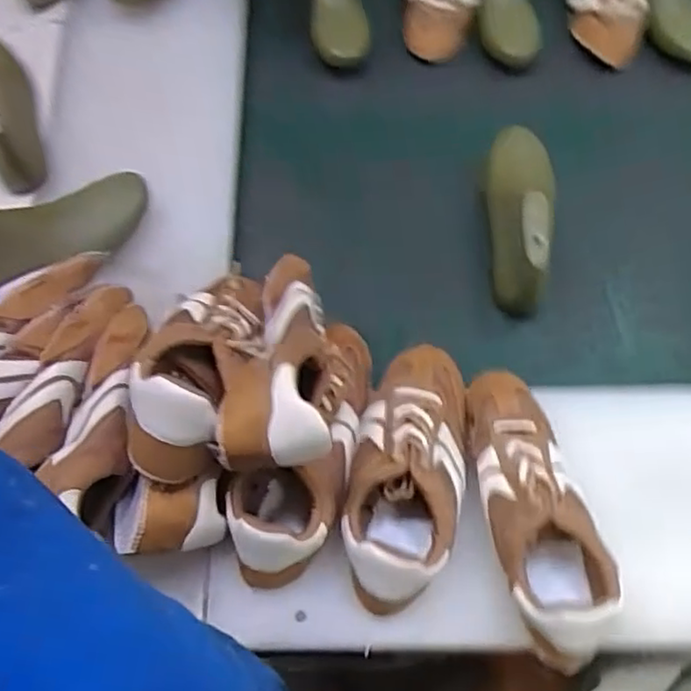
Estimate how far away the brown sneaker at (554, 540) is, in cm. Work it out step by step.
Edges: (480, 374), (592, 659)
Actual size across the line of sight ≈ 26.6 cm
Size in pixels = √((592 - 480)² + (659 - 374)²) = 306 px
Focal length ≈ 690 px
Distance = focal length · actual size / size in pixels = 690 · 26.6 / 306 = 60.0 cm
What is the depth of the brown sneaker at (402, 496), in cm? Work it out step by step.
Edges: (434, 346), (380, 615)
Actual size across the line of sight ≈ 24.4 cm
Size in pixels = √((434 - 380)² + (615 - 346)²) = 274 px
Distance = focal length · actual size / size in pixels = 690 · 24.4 / 274 = 61.4 cm
